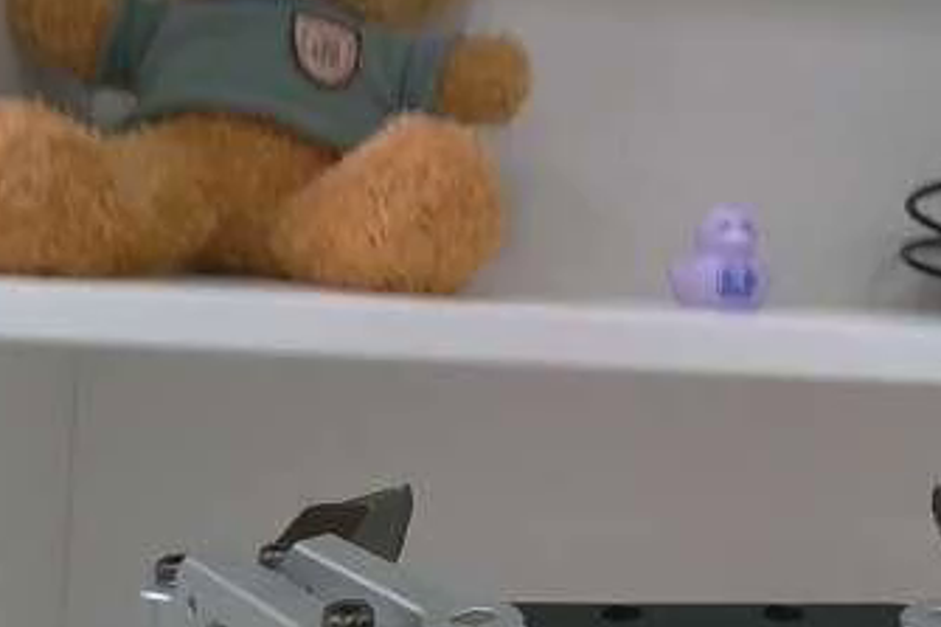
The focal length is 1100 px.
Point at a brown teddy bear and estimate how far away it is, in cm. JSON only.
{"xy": [293, 141], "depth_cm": 45.8}
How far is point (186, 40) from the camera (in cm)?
46.3
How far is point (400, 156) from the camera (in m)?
0.40
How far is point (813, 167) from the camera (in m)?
0.62
